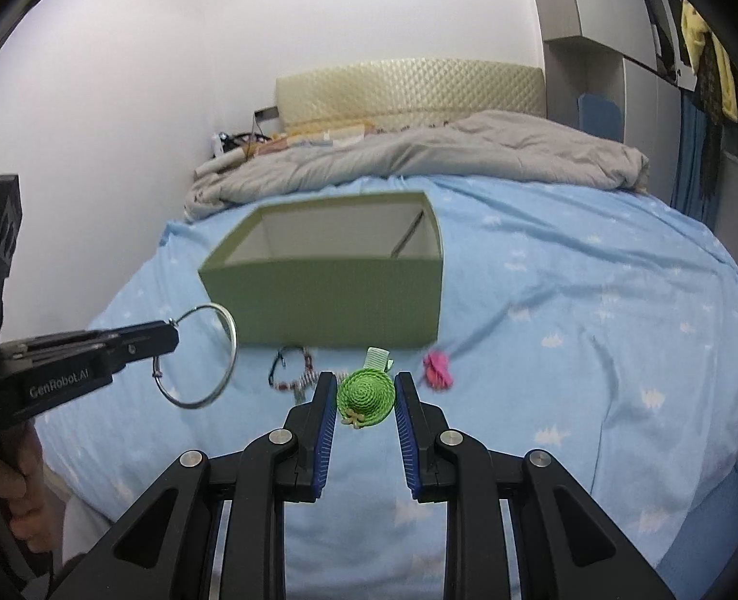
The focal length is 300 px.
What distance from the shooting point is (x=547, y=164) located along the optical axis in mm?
710

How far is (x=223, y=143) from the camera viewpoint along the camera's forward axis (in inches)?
61.26

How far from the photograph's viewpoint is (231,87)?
1.510 meters

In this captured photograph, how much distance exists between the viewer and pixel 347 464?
0.203m

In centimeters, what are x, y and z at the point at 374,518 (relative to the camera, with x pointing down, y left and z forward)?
(15.6, -0.5, 17.1)

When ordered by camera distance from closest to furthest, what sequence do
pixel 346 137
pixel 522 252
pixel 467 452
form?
pixel 467 452 → pixel 522 252 → pixel 346 137

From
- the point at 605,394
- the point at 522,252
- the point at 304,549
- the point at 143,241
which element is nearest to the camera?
the point at 304,549

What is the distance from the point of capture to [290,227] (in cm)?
42.1

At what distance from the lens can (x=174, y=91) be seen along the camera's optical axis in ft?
3.531

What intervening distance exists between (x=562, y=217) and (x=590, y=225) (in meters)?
0.070

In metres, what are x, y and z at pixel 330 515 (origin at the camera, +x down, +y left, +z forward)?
(0.157, 0.027, 0.175)

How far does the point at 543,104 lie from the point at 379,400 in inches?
86.64

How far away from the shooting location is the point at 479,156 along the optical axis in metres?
0.719

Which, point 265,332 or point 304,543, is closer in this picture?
point 304,543

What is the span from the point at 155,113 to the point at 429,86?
1.568 m

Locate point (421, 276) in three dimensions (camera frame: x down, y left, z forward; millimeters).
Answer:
(-20, -44, 251)

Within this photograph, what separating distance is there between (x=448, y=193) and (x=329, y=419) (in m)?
0.659

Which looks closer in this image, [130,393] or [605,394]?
[605,394]

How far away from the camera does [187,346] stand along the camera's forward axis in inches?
13.34

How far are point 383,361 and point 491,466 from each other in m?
0.075

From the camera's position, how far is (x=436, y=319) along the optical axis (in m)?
0.278

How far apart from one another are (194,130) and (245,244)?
1.625 m

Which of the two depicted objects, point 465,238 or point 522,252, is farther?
point 465,238
